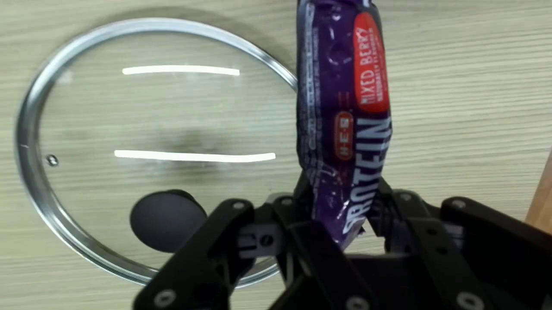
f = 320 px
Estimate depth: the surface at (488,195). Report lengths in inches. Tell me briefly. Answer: 12.6 inches from the camera.
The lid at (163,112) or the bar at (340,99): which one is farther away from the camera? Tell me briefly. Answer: I'd go with the lid.
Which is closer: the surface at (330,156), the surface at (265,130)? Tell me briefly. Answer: I'd say the surface at (330,156).
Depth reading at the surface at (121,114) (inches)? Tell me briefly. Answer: The depth is 10.7 inches.
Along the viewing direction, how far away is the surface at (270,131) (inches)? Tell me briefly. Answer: Its depth is about 11.1 inches.
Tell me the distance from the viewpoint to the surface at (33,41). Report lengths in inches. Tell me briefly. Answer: Looks like 9.5 inches.
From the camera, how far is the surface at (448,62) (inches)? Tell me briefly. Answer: 10.2 inches, roughly.
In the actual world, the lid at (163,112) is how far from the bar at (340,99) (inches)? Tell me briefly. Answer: The distance is about 7.7 inches.
